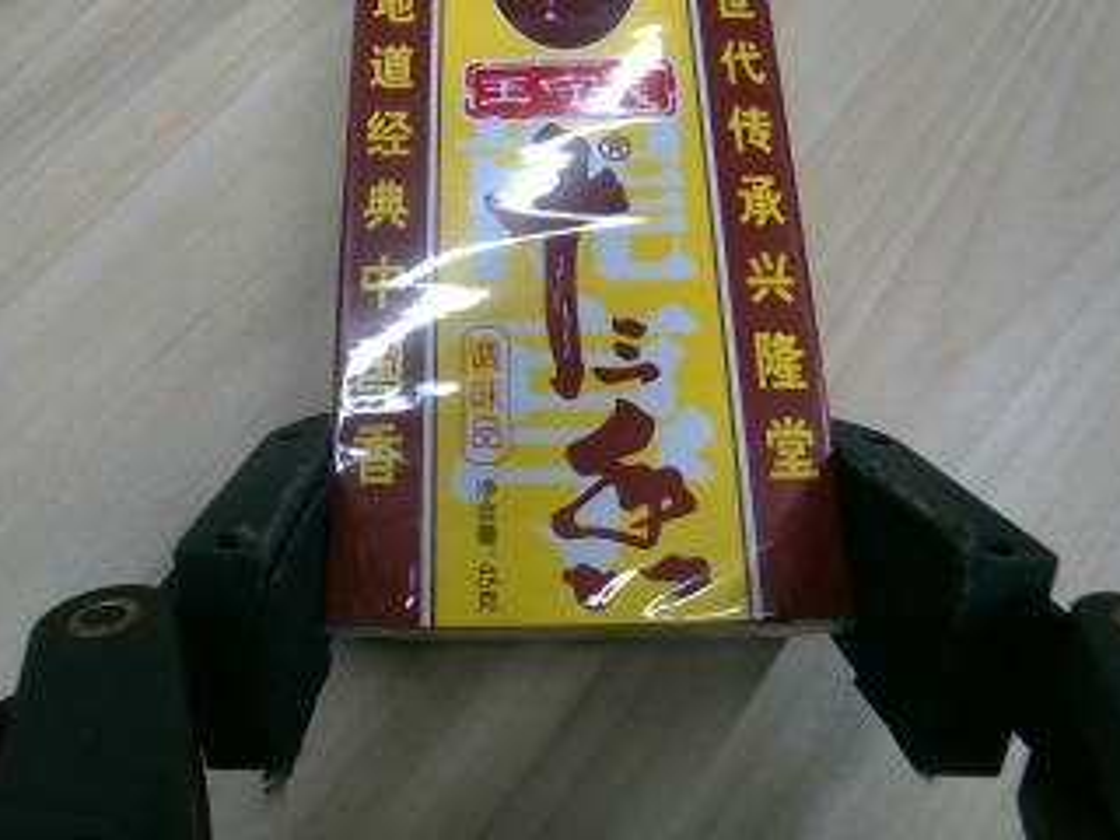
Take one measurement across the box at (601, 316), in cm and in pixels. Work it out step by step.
Real size ≈ 5.4 cm
Edge pixels: (341, 316), (810, 316)
Size in the image = 810 - 341 = 469 px
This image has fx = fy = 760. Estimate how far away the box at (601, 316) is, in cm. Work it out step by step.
Distance from the camera = focal length · real size / size in the image = 760 · 5.4 / 469 = 8.8 cm
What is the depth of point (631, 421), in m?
0.083
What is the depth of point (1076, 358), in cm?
12.1
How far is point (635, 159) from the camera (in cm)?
9.2
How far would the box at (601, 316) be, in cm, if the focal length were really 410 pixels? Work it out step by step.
Distance from the camera = focal length · real size / size in the image = 410 · 5.4 / 469 = 4.7 cm
